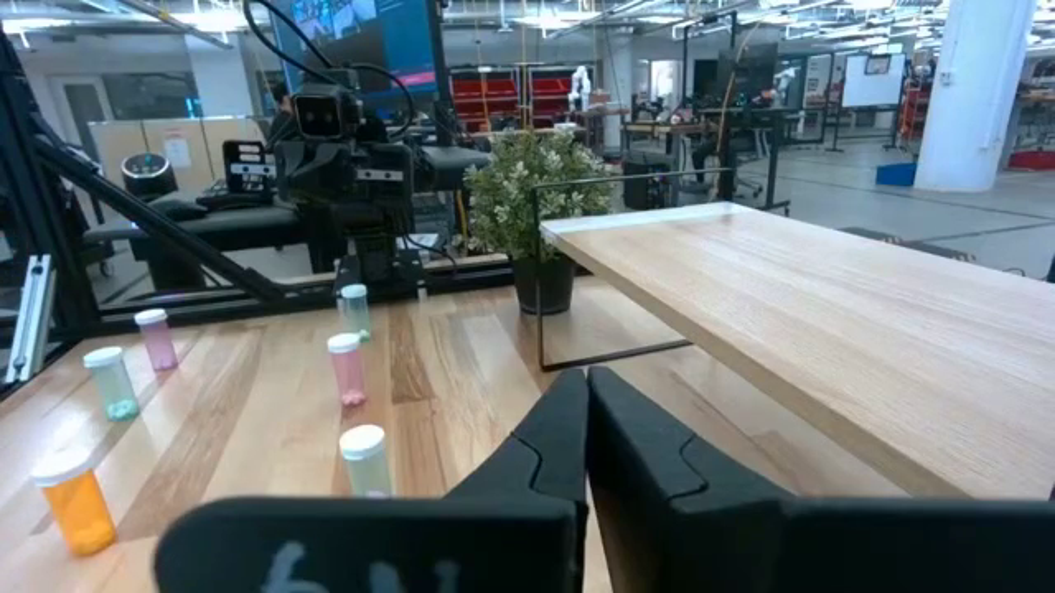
1. What would a ruler say the orange bottle is, lengthwise?
2.6 inches
2. What's the depth to the orange bottle?
12.5 inches
